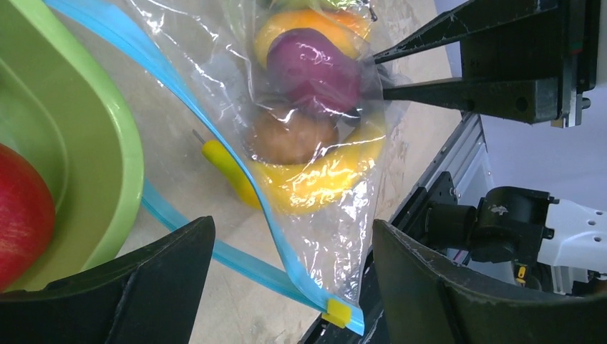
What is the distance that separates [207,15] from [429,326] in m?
0.248

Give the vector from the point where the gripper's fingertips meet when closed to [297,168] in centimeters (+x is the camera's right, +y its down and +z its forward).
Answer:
(0.0, -2.8, 6.7)

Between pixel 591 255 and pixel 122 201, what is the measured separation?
0.419 metres

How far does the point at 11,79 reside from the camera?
14.7 centimetres

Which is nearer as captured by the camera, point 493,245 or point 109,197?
point 109,197

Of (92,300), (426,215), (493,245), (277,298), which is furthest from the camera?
(426,215)

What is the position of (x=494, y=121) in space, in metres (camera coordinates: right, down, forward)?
(0.376, -0.104, 0.615)

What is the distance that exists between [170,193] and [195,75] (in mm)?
87

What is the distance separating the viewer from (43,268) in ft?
0.443

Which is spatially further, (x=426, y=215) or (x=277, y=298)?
(x=426, y=215)

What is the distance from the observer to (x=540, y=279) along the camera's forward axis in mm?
981

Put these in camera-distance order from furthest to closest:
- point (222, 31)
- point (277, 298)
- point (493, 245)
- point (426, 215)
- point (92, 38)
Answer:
point (426, 215) > point (493, 245) > point (277, 298) > point (222, 31) > point (92, 38)

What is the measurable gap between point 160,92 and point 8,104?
0.257ft

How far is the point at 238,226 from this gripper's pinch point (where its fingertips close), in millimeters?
119

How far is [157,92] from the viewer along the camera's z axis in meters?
0.210

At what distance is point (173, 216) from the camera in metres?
0.215

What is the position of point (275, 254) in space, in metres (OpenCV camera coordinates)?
(-0.029, 0.074, 0.281)

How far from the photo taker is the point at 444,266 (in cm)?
8.7

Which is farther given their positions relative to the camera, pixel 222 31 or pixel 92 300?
pixel 222 31

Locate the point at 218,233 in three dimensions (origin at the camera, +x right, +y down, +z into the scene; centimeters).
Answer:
(-7.0, 4.8, 24.3)

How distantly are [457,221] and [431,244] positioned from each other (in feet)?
0.169

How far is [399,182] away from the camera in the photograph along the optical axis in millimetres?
429

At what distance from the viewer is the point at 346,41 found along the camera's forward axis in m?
0.224

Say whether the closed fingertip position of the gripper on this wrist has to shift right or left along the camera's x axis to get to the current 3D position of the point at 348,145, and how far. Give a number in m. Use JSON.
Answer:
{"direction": "right", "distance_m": 0.037}

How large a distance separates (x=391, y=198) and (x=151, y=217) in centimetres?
30.2

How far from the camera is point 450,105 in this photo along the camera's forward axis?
0.648 ft

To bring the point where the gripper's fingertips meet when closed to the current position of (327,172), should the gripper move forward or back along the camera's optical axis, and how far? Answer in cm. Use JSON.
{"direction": "forward", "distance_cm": 7.1}
